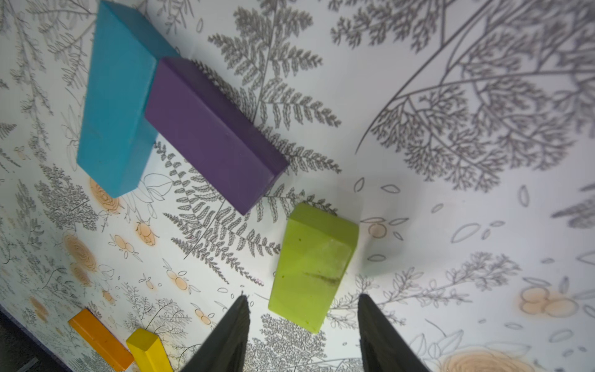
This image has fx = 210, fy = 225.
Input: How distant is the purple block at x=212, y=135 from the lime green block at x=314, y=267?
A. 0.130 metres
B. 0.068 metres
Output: B
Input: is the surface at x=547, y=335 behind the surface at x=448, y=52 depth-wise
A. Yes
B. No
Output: A
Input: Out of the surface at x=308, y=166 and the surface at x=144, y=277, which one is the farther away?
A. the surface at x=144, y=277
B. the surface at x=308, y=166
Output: A
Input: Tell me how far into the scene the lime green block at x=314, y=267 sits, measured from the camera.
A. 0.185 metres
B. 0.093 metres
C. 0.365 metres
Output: B
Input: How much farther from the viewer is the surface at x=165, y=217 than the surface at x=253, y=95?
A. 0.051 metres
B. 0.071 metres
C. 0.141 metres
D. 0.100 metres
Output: A
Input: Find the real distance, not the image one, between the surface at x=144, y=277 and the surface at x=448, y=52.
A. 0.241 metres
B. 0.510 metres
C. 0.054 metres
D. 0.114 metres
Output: A
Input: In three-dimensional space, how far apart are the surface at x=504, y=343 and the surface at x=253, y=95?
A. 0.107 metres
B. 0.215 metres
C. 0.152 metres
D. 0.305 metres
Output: C
